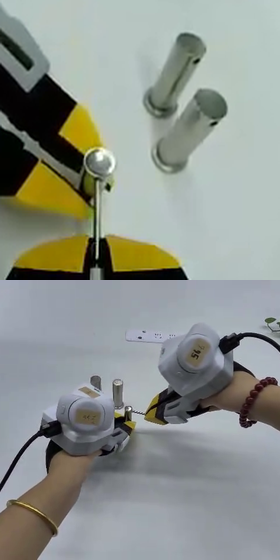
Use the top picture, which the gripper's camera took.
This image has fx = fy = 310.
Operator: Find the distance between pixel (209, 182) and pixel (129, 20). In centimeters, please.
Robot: 15.9
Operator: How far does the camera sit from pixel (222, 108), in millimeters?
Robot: 157
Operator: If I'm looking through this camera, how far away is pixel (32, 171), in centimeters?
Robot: 12.6
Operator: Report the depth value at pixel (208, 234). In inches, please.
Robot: 7.6
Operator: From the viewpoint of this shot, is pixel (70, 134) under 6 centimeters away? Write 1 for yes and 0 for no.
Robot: 0
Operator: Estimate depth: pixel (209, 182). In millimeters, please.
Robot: 210
